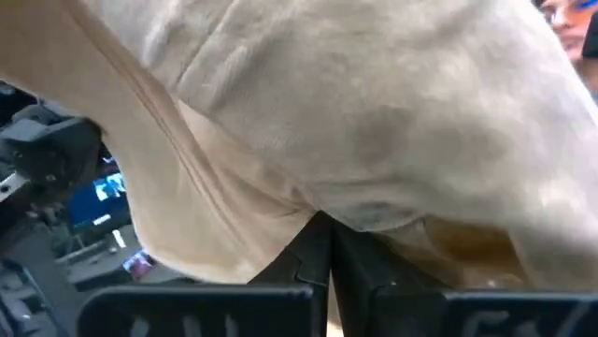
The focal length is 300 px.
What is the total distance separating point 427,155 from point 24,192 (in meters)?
0.300

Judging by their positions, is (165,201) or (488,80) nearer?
(488,80)

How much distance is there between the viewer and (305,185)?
0.084 metres

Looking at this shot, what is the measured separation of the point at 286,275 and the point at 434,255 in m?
0.042

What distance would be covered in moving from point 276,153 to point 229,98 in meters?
0.019

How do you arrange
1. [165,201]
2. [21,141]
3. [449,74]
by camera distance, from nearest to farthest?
[449,74] < [165,201] < [21,141]

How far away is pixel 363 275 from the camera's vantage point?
0.065 m

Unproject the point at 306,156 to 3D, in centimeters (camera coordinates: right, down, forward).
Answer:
(0.1, -0.4, 8.0)

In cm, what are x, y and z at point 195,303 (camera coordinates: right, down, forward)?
(-1.2, 1.5, 3.5)

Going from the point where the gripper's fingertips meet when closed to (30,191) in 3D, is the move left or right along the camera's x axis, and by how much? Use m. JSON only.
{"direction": "left", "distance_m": 0.227}

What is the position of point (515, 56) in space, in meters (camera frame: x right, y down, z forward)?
(0.049, -0.026, 0.068)

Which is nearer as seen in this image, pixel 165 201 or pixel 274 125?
pixel 274 125

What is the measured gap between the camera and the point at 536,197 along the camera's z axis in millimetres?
68

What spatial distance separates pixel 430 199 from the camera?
0.241 ft

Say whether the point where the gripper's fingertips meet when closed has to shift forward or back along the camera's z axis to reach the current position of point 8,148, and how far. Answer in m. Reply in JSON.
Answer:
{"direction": "forward", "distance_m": 0.116}

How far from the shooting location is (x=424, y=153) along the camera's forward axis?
0.070 metres

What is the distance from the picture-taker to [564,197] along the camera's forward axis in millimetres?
68

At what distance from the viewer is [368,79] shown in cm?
6.8

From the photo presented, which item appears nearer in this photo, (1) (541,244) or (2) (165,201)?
(1) (541,244)

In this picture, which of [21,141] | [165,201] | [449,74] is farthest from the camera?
[21,141]

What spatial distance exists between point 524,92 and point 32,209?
1.084 feet

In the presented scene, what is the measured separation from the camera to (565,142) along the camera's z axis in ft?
0.229

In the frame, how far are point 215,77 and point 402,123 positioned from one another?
0.047m

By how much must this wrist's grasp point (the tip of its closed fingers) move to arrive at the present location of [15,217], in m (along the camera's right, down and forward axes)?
(-0.239, 0.017, 0.130)

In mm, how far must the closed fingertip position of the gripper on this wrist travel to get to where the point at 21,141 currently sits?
253

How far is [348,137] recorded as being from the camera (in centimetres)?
7.3
